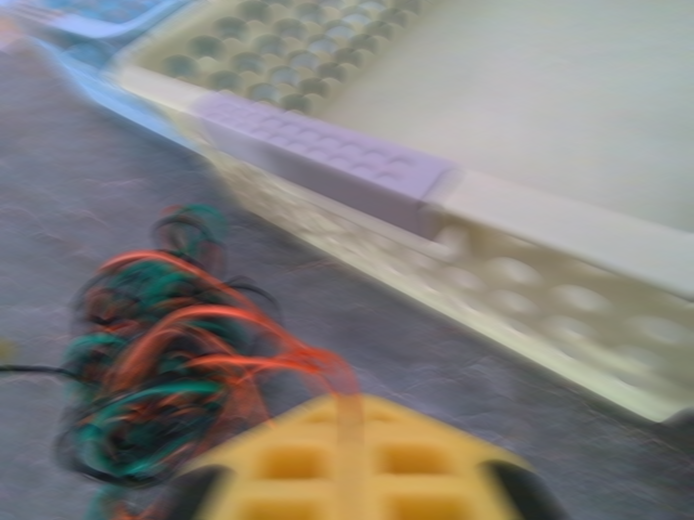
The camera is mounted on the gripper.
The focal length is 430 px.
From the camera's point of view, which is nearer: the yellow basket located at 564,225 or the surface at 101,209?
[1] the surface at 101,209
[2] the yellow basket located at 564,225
[2] the yellow basket located at 564,225
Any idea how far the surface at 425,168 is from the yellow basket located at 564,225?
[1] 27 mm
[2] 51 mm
[1] 27 mm
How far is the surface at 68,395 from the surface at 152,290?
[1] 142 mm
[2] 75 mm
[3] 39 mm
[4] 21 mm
[2] 75 mm
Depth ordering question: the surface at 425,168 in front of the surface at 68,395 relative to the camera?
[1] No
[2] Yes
[2] Yes
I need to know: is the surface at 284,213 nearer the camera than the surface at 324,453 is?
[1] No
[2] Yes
[1] No
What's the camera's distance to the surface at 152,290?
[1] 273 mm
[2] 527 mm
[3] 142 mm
[3] 142 mm
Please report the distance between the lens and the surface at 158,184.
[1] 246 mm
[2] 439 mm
[1] 246 mm
